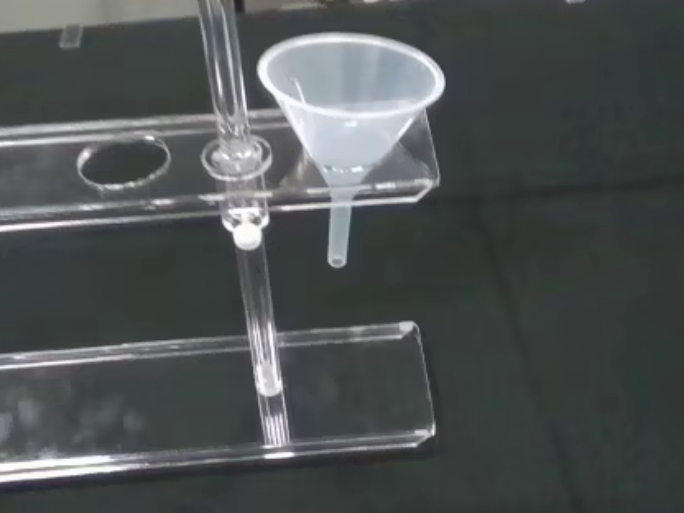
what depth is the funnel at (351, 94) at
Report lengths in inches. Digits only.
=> 20.4
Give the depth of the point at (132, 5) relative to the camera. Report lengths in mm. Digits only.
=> 1241
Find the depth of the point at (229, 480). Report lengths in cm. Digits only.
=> 57.4
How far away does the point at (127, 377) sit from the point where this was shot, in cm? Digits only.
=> 63.7
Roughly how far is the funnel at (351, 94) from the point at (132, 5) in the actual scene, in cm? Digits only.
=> 80.1
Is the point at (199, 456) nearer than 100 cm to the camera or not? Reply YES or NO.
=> YES.
